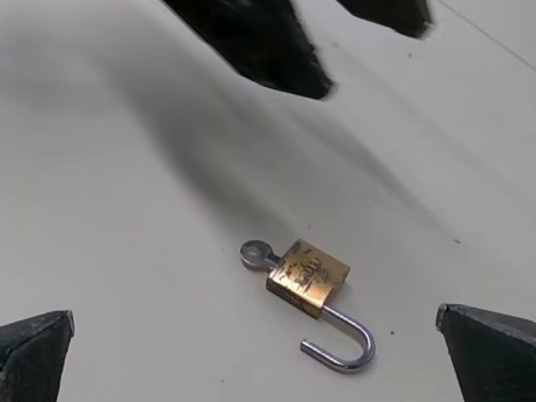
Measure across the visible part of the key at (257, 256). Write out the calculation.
Real size: about 1.5 cm
Opposite edges: (240, 256), (277, 256)
Size in the image = 277 - 240 = 37 px
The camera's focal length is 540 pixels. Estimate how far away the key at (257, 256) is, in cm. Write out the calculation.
Depth = focal length * real size / size in the image = 540 * 1.5 / 37 = 21.9 cm
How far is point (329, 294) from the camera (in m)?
0.20
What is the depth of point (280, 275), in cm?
20.1
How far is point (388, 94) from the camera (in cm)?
29.1
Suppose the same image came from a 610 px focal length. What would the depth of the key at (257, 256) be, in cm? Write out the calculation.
Depth = focal length * real size / size in the image = 610 * 1.5 / 37 = 24.7 cm
